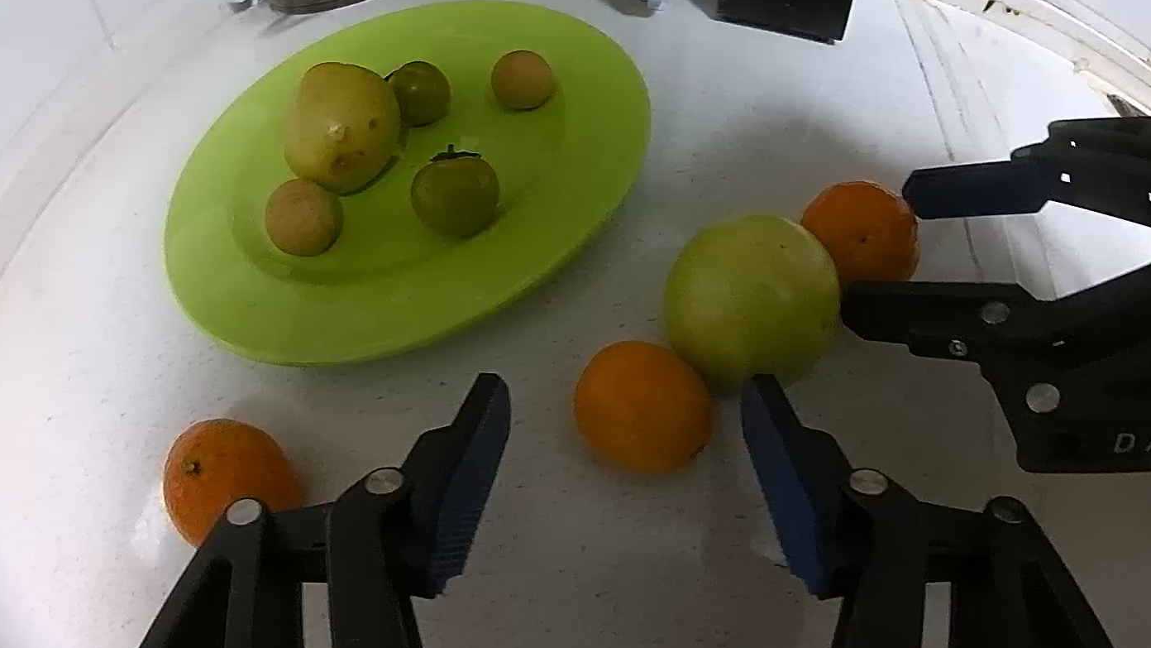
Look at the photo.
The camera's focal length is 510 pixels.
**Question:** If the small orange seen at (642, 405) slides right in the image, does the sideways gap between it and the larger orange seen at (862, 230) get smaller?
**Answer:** yes

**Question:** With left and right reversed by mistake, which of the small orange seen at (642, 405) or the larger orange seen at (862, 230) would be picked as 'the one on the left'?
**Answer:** the larger orange

